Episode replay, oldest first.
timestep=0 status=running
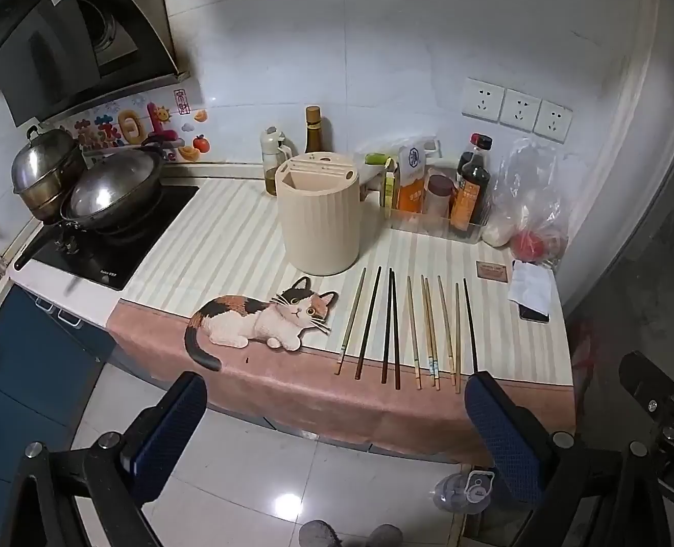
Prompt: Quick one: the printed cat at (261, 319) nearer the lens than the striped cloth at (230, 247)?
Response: Yes

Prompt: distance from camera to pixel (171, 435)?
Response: Around 80 millimetres

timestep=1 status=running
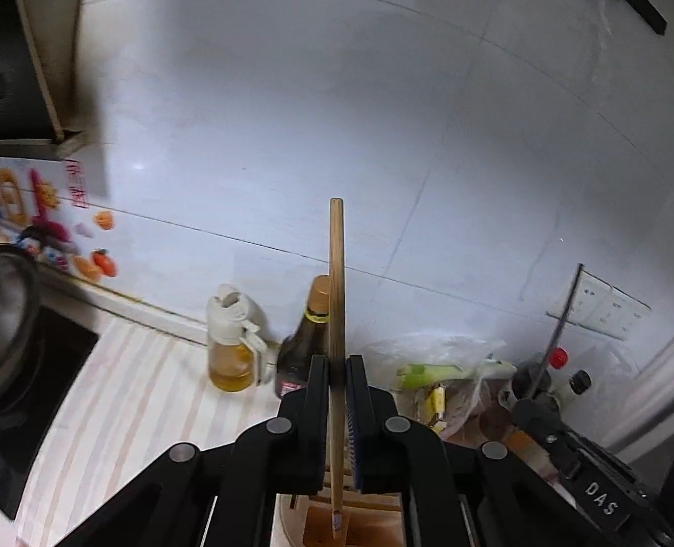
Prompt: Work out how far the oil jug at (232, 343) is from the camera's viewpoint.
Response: Around 386 millimetres

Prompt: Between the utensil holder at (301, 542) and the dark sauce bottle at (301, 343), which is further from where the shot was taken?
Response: The dark sauce bottle

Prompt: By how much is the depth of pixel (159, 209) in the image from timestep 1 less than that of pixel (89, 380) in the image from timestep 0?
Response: 799 millimetres

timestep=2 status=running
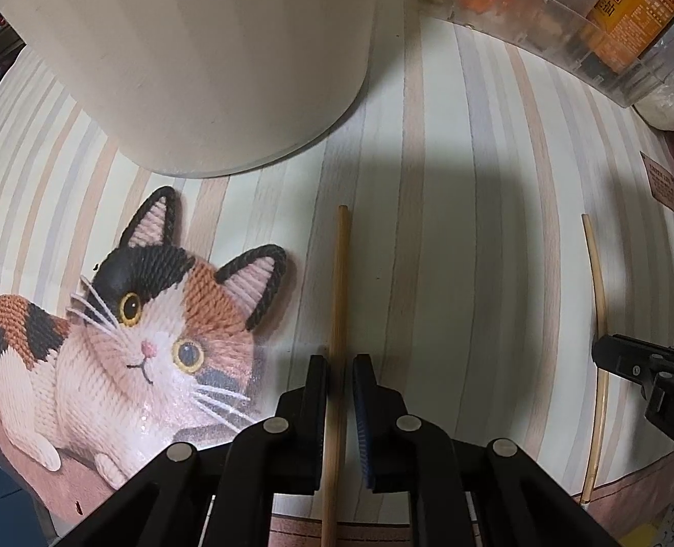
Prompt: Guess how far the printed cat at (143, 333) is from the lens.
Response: Around 127 millimetres

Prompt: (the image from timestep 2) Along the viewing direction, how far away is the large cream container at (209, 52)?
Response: Around 70 millimetres

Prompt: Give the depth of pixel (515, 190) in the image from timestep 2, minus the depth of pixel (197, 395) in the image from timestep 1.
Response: -285 millimetres

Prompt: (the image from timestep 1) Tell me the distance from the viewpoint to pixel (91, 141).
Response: Around 292 millimetres

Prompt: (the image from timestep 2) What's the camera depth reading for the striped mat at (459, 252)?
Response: Around 141 millimetres

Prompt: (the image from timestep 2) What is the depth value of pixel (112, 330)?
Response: Around 126 millimetres

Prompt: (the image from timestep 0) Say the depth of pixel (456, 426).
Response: Around 460 millimetres

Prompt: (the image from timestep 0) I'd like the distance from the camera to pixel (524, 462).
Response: Around 66 millimetres

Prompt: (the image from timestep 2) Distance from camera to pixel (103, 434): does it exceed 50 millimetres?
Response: Yes

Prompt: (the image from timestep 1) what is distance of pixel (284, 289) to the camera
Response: Around 423 millimetres

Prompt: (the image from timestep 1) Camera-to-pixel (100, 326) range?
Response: Around 459 millimetres

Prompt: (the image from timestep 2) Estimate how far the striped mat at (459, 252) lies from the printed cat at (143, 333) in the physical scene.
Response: Around 156 millimetres

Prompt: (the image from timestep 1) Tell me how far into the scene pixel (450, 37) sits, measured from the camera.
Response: Around 209 millimetres

